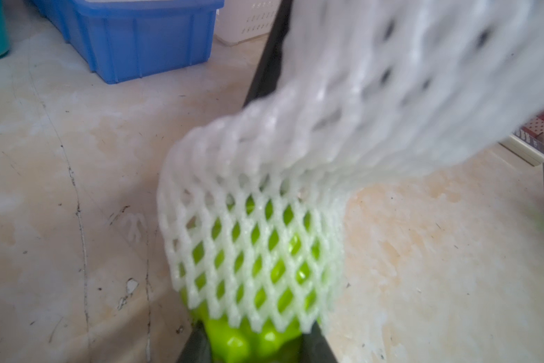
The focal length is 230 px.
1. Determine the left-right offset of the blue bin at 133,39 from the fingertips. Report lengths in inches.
left 3.9 inches
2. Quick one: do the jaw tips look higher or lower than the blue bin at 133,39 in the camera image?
lower
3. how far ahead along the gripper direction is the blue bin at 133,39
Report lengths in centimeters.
around 16.7 centimeters
